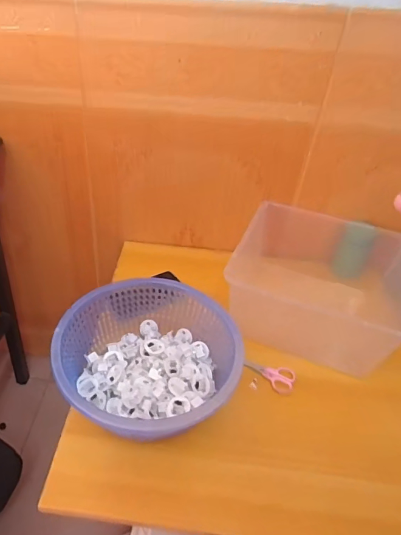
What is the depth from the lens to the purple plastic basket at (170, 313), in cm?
61.6
